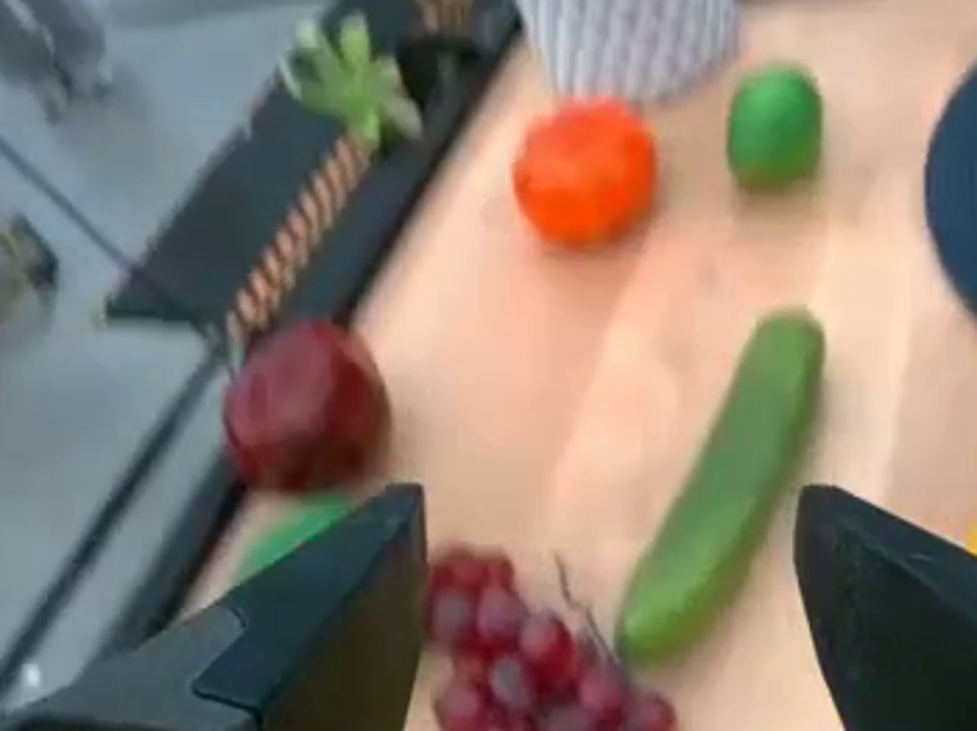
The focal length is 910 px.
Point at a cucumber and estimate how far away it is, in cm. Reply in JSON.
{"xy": [690, 573], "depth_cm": 32.5}
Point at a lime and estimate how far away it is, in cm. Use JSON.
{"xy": [777, 104], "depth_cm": 45.3}
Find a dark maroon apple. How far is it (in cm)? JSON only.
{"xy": [305, 405], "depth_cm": 40.2}
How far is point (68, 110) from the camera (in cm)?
310.0
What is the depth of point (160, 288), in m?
2.13
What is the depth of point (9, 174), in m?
2.92
